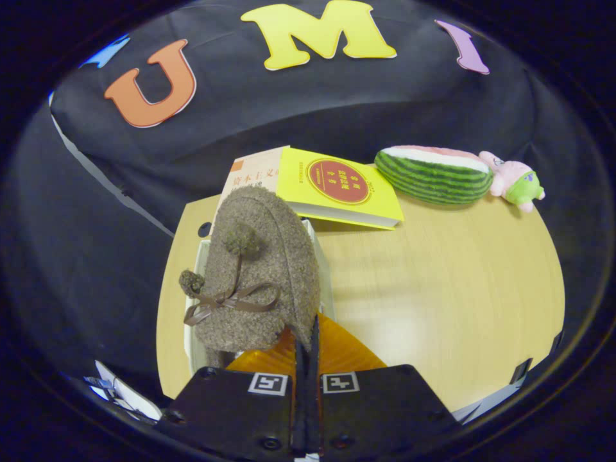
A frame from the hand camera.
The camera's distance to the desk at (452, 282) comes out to 32.5 centimeters.
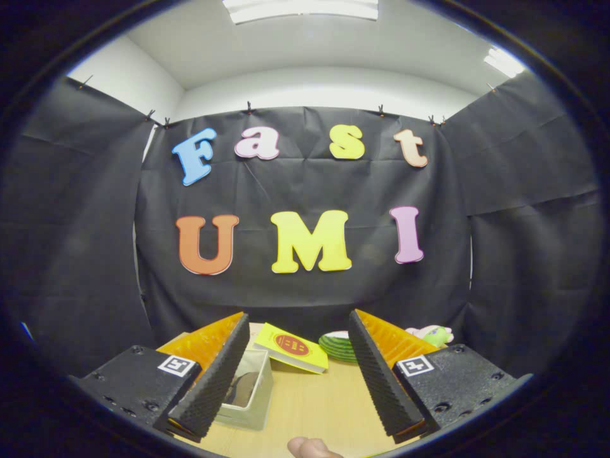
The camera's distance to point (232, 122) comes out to 103.8 centimeters.
